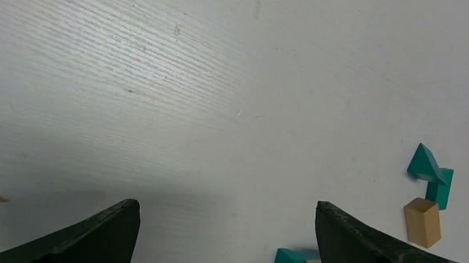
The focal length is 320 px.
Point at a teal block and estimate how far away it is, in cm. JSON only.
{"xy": [436, 192], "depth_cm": 36.5}
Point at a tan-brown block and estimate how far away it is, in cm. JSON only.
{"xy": [423, 213], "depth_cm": 34.3}
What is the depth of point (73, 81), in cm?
19.3
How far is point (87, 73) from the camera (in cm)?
19.5
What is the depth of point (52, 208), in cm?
20.2
